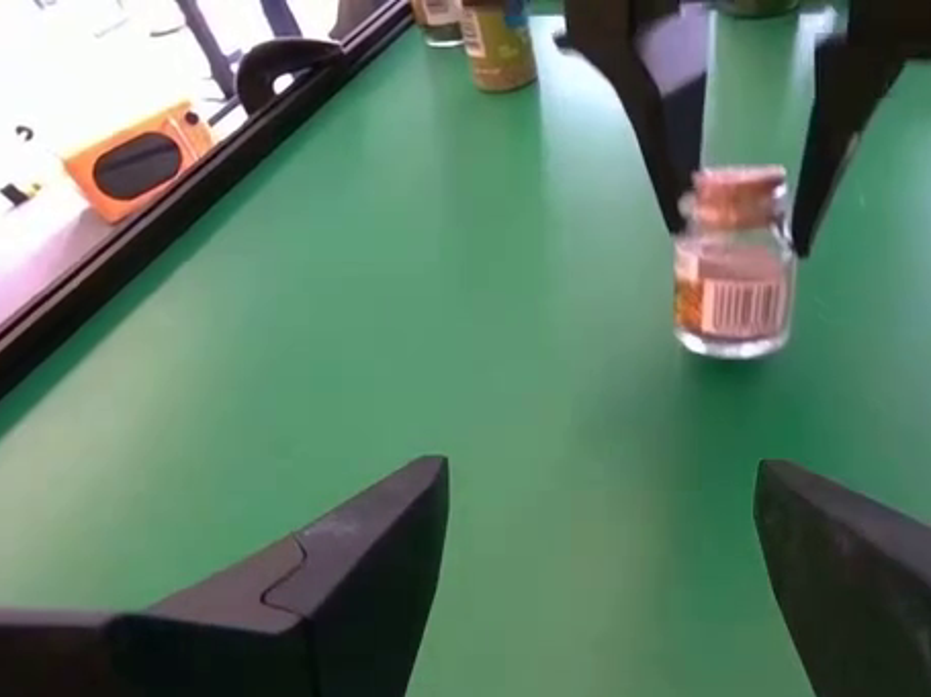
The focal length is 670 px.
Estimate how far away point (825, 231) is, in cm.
29.0
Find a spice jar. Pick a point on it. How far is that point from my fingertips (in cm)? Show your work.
Where the fingertips would meet: pixel (605, 490), depth ≈ 11.0 cm
Spice jar: pixel (735, 262), depth ≈ 20.9 cm
Ahead = object depth - fingertip depth = 20.9 - 11.0 = 9.9 cm
Right of the fingertips ≈ 5.0 cm
Down from the fingertips ≈ -5.4 cm
Total distance = √(ahead² + right² + down²) = √(9.9² + 5.0² + (-5.4)²) = 12.3 cm
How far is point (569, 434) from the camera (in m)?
0.238
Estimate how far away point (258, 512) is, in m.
0.237
